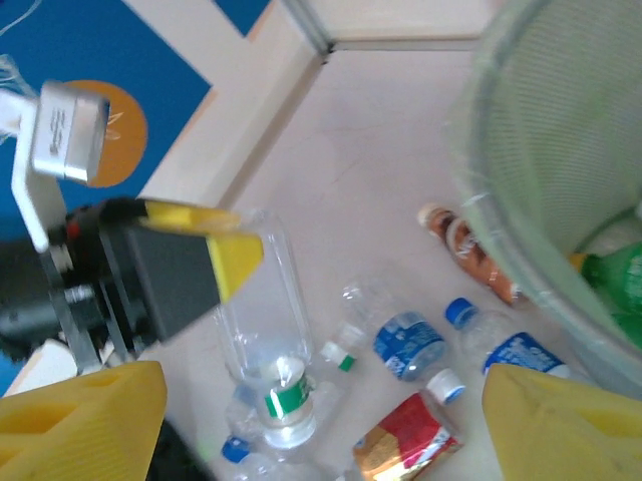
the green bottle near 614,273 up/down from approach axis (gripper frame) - down 101mm
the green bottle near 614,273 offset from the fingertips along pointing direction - 216mm
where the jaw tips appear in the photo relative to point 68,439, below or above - above
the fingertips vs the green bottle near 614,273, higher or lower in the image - lower
